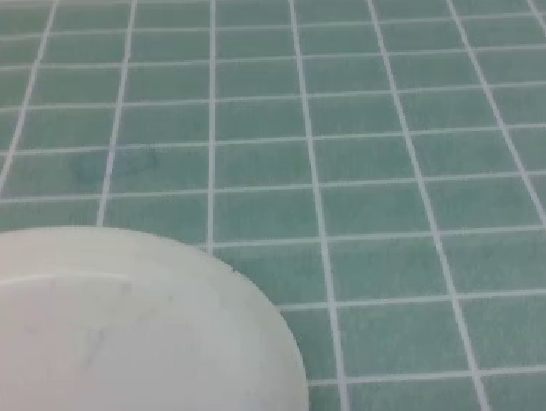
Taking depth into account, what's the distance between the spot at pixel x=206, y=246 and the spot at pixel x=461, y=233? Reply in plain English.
Roughly 10.9 cm in a straight line.
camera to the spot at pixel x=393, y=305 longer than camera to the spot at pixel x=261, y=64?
No
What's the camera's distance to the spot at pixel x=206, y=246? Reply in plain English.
Somewhere near 37.7 cm.
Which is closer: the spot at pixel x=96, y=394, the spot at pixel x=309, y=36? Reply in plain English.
The spot at pixel x=96, y=394 is nearer.
